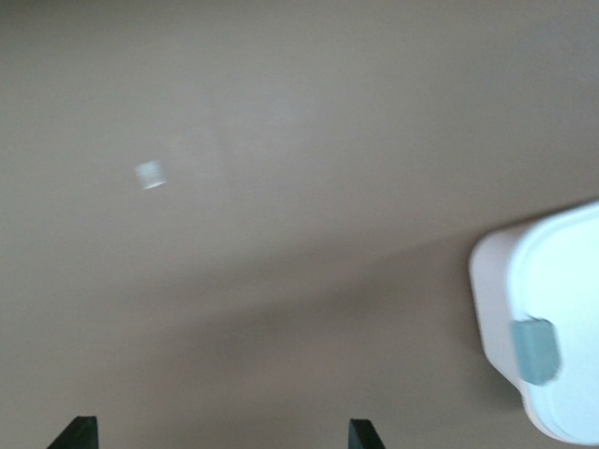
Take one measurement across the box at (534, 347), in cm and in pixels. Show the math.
Actual size ≈ 20.3 cm
Edge pixels: (534, 221), (534, 422)
Size in pixels = 422 − 221 = 201 px
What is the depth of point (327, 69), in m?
0.481
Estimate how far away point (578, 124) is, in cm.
49.4
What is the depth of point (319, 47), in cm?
47.7
